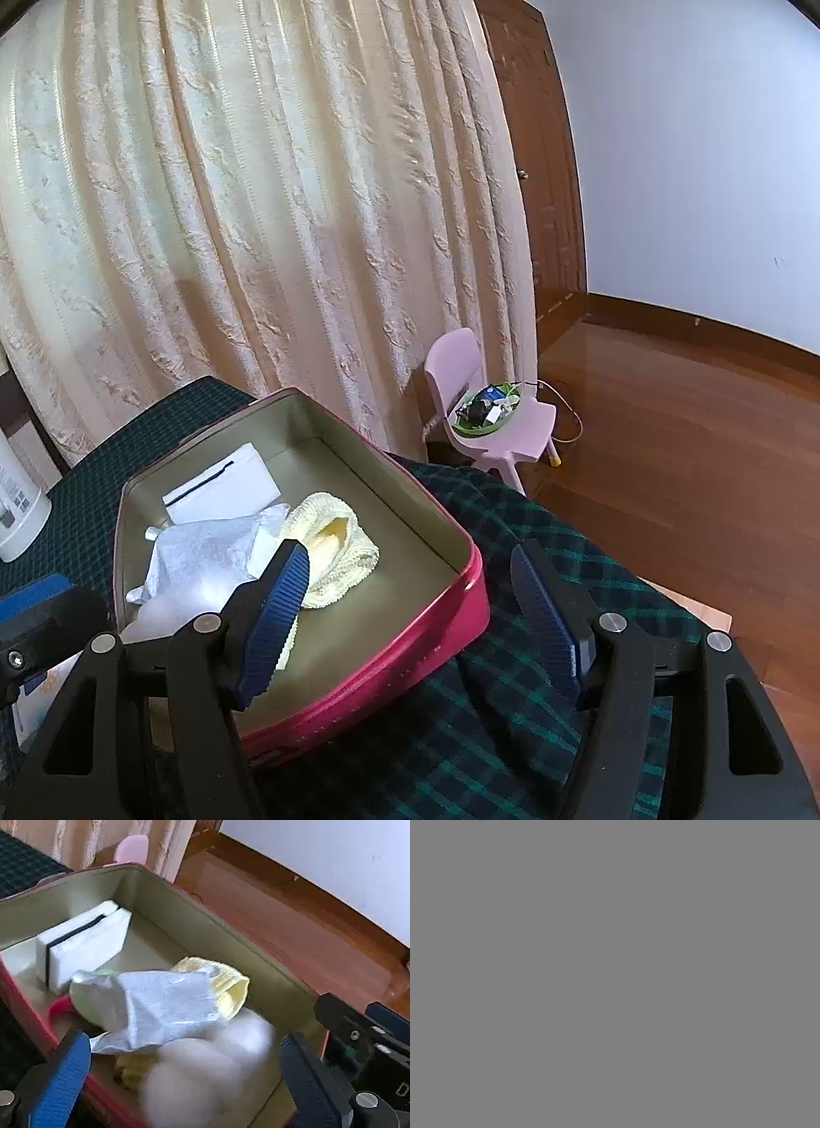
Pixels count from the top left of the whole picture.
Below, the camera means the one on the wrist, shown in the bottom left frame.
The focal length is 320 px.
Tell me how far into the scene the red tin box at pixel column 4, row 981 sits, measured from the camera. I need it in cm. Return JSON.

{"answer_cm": 18.3}

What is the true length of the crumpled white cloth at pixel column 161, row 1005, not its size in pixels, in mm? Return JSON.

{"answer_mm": 90}

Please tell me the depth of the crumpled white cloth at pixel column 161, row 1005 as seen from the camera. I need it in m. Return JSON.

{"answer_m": 0.182}

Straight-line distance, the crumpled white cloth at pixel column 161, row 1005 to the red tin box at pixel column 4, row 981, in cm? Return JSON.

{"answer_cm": 10.4}

